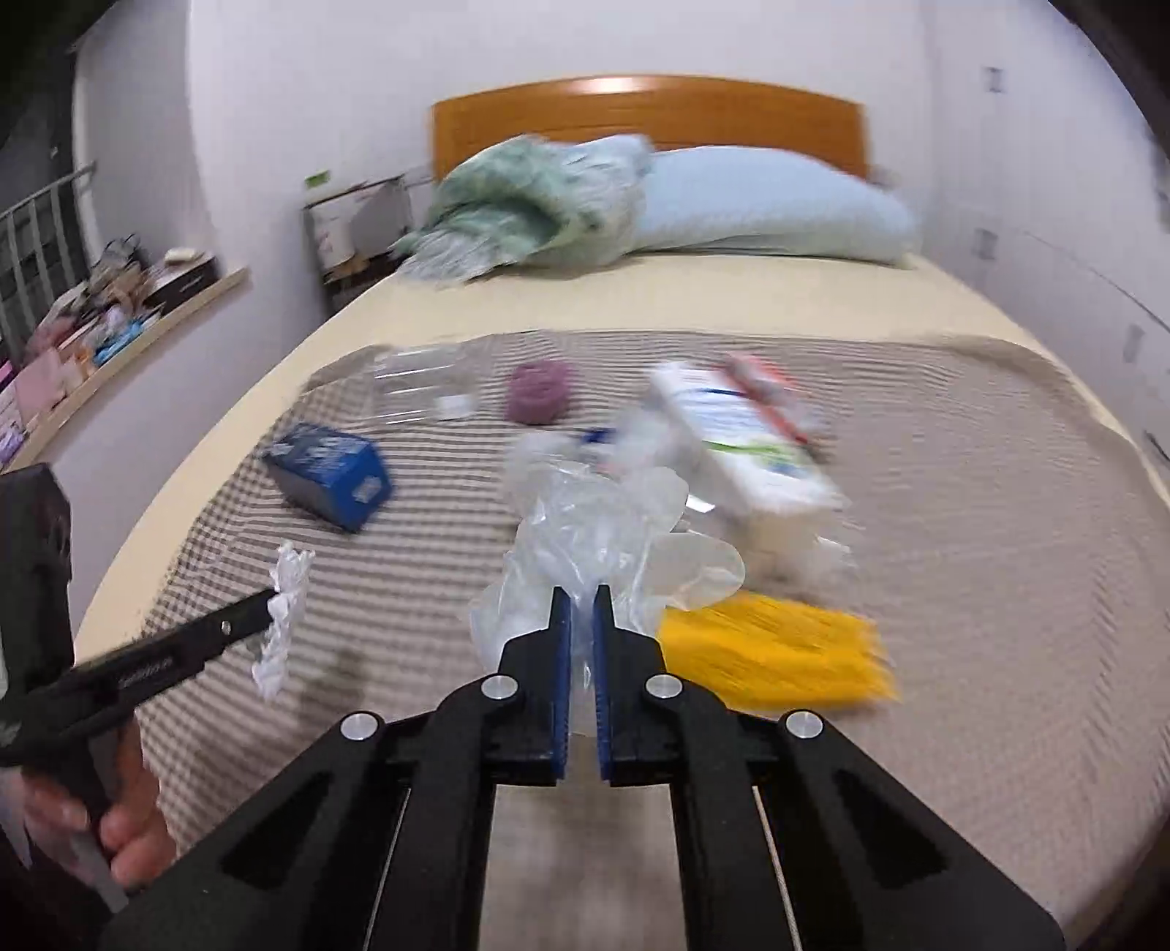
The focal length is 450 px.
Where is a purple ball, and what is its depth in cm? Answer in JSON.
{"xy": [540, 392], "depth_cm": 43.3}
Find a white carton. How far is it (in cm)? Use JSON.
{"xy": [739, 447], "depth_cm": 30.4}
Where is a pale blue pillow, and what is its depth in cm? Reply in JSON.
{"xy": [776, 213], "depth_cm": 87.2}
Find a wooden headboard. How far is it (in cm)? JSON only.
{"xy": [644, 110], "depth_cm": 118.9}
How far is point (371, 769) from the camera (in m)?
0.06
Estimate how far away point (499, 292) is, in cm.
82.2
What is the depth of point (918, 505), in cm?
32.8
